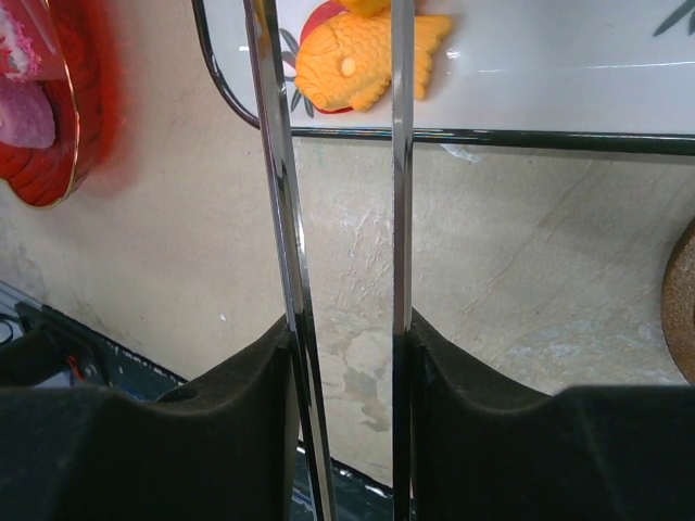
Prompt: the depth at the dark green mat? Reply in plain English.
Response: I don't see any dark green mat in this image.

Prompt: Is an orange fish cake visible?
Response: yes

